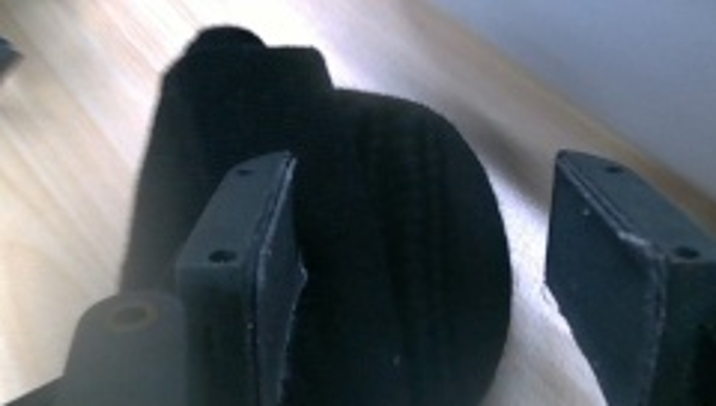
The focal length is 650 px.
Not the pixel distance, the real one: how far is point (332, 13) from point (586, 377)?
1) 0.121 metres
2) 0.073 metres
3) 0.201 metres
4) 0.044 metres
1)

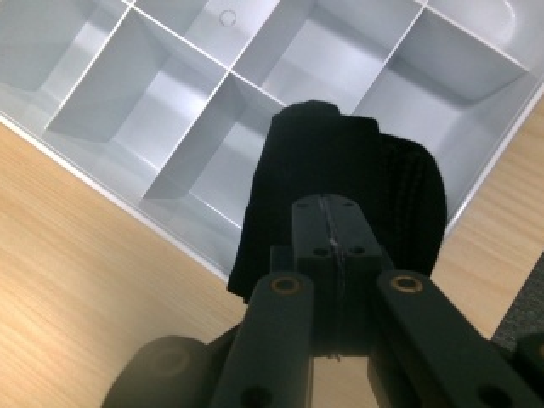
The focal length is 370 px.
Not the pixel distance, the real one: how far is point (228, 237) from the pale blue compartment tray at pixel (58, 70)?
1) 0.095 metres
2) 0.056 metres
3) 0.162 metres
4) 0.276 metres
3)

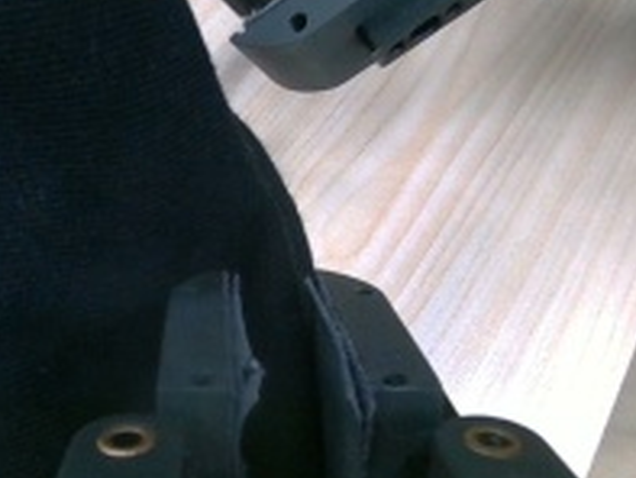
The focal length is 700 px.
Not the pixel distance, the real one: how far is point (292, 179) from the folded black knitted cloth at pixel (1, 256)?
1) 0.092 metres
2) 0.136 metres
1)

